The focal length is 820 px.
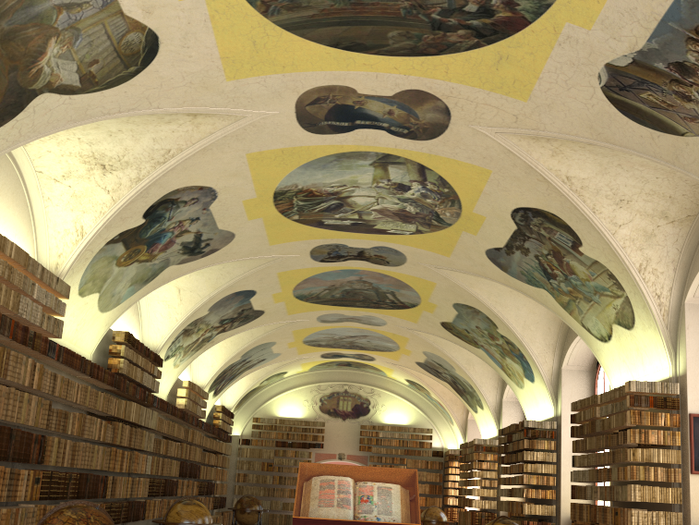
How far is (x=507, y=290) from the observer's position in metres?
20.6

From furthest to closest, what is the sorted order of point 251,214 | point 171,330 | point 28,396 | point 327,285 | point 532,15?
point 327,285, point 171,330, point 251,214, point 28,396, point 532,15

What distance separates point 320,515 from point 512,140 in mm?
7241

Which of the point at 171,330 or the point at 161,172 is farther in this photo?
the point at 171,330

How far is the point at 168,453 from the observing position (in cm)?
2292

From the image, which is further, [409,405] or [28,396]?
[409,405]

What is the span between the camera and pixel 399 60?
37.3 feet

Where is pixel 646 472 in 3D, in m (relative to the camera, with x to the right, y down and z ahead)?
(4.92, 3.48, 13.32)

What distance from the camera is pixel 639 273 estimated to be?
14117 mm

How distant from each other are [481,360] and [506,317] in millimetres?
7653

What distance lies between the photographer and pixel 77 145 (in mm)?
13003

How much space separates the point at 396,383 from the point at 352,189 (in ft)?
79.7

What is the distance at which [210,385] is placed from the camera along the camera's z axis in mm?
30152

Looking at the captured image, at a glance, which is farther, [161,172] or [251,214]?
[251,214]

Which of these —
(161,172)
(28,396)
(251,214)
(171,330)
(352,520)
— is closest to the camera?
(352,520)

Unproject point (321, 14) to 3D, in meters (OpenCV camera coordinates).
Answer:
(-0.34, -3.08, 10.37)

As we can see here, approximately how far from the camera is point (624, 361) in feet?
53.2

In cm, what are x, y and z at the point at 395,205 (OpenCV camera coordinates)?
(95, -116, 1687)

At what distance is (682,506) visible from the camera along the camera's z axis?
13450 millimetres

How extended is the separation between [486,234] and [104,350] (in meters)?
8.87

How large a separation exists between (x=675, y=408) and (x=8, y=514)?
1068 cm

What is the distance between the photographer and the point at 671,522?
1310cm

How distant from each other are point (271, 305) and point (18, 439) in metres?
13.1
